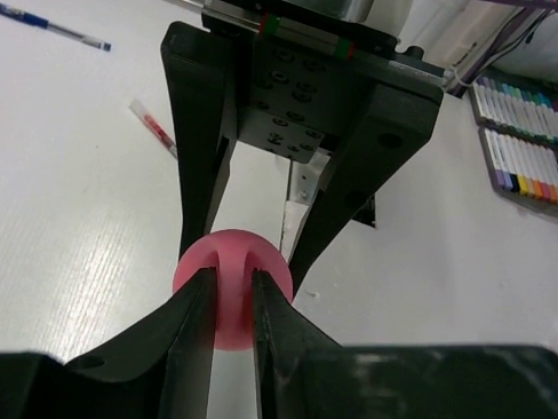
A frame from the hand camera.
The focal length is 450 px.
Compare the depth of the spot at pixel <429, 191> and the spot at pixel <77, 74>. Which is farther?
A) the spot at pixel <77, 74> B) the spot at pixel <429, 191>
Answer: B)
how far away is the spot at pixel <489, 321> from the camera in this shot
A) 60.0cm B) 100.3cm C) 167.6cm
Answer: A)
Tell me which of the spot at pixel <228, 416> and the spot at pixel <332, 213> is more distant from the lens.
A) the spot at pixel <332, 213> B) the spot at pixel <228, 416>
Answer: B)
the camera and the spot at pixel <125, 227> less than 26cm apart?
A) No B) Yes
Answer: A)
Say the depth of the spot at pixel <162, 171>.
A) 360.0cm B) 53.2cm C) 100.6cm D) 190.3cm
Answer: B)
Measure the spot at pixel <332, 213> to the spot at pixel <77, 74>, straight line.
A) 50.1cm B) 91.5cm C) 27.4cm
Answer: A)
